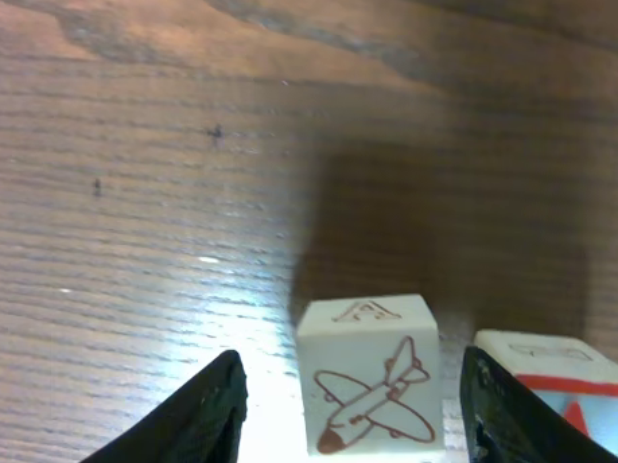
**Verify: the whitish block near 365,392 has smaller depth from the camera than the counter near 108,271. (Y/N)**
Y

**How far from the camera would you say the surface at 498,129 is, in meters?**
0.113 m

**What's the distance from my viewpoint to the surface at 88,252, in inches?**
5.2 in

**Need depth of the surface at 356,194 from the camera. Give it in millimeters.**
119 mm

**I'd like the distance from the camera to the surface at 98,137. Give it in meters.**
0.128 m

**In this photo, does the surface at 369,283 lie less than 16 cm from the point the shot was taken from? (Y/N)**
Y

